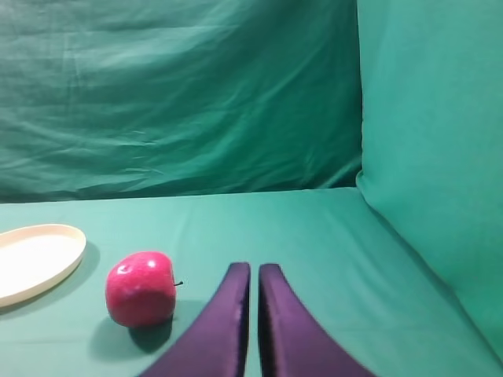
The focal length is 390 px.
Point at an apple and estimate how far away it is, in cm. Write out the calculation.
Position in the image: (140, 290)
Opposite edges: (142, 252), (142, 326)
Span in pixels = 326 - 252 = 74 px
Physical span ≈ 7.6 cm
Depth = focal length · physical span / span in pixels = 390 · 7.6 / 74 = 40.1 cm
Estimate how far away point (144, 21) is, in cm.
65.8
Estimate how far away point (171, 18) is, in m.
0.655
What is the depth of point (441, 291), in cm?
45.2
